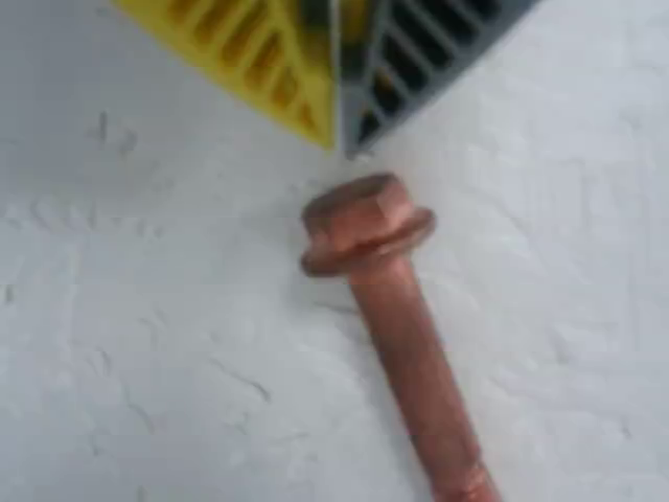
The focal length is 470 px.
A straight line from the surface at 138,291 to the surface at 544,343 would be 118 mm long.
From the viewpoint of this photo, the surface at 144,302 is 136 mm away.
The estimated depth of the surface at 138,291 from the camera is 136 mm.
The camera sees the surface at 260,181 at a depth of 135 mm.
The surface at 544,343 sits 138 mm from the camera.
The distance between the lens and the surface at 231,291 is 137 mm.
